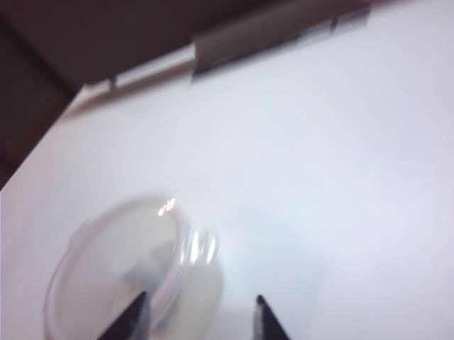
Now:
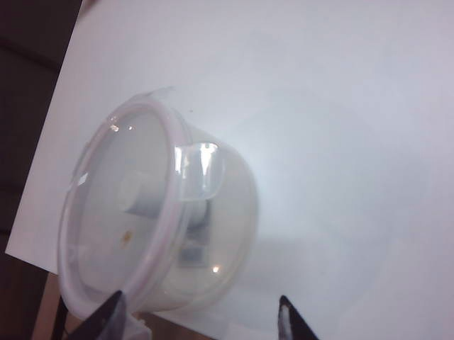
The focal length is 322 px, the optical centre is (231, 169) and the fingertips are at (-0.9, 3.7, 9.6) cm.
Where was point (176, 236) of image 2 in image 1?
[176, 289]
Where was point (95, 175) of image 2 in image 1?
[89, 247]
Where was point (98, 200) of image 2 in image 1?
[91, 267]
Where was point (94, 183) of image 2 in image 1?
[87, 253]
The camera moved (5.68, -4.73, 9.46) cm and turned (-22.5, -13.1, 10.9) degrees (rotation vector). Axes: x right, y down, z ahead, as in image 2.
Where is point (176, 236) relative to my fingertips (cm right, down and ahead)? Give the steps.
Same point in image 1: (176, 289)
Lens distortion: small
Without the rotation = (176, 289) rotated by (22.5, 13.1, -10.9) degrees = (262, 158)
Parallax in x = 262 − 176 = 86 px
Pixels from centre = 262 − 231 = 31 px
Depth = (focal length × move right − pixels from centre × move ahead) / parallax = (322 × 5.68 − 31 × 9.46) / 86 = (1828.96 − 293.26) / 86 = 1535.7 / 86 = 17.9 cm
Right of the camera = (x − centre x) × depth / focal length = (176 − 231) × 17.9 / 322 = -3.1 cm
Down from the camera = (y − centre y) × depth / focal length = (236 − 169) × 17.9 / 322 = 3.7 cm
Offset = (right, down, depth) − fingertips = (-3.1, 3.7, 17.9) − (-0.9, 3.7, 9.6) = (-2.2, 0.0, 8.3) cm
Between the fingers? no
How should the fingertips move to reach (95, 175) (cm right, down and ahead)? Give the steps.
Same point in image 1: (89, 247)
Lens distortion: small
Without the rotation = (89, 247) rotated by (22.5, 13.1, -10.9) degrees = (177, 135)
Parallax in x = 177 − 95 = 82 px
Pixels from centre = 177 − 231 = -54 px
Depth = (focal length × move right − pixels from centre × move ahead) / parallax = (322 × 5.68 − (-54) × 9.46) / 82 = (1828.96 − (-510.84)) / 82 = 2339.8 / 82 = 28.5 cm
Right of the camera ≈ -11.9 cm
Down from the camera ≈ 0.6 cm
Offset = (right, down, depth) − fingertips = (-11.9, 0.6, 28.5) − (-0.9, 3.7, 9.6) = (-11.0, -3.1, 18.9) cm
Between the fingers? no
